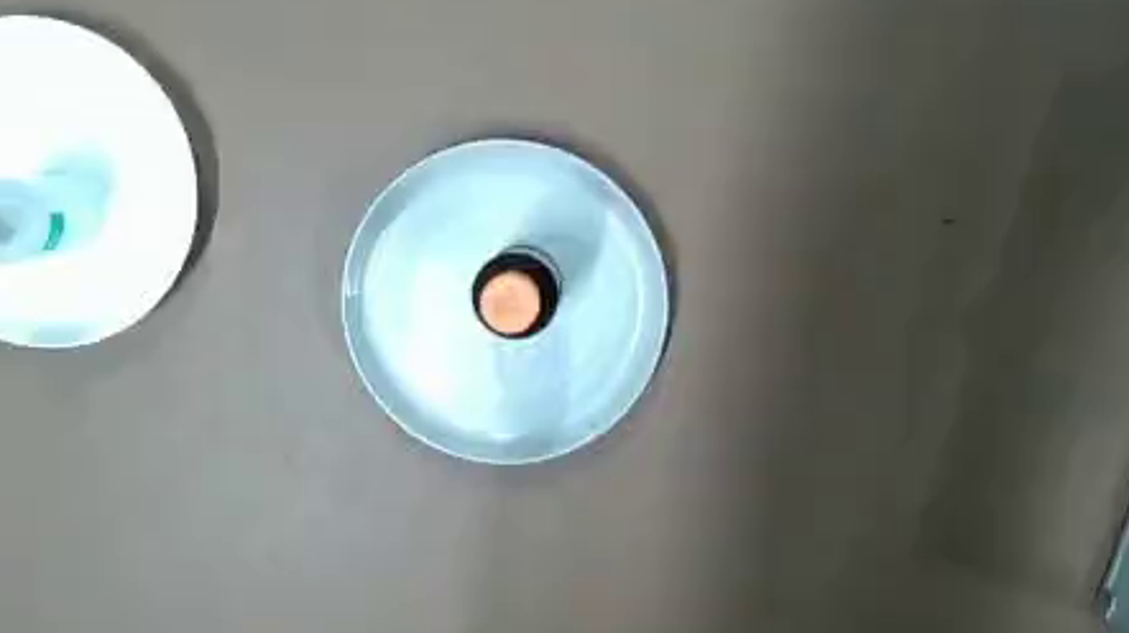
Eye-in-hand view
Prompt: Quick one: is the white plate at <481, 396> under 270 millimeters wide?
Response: yes

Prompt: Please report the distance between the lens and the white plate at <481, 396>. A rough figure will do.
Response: 58 centimeters

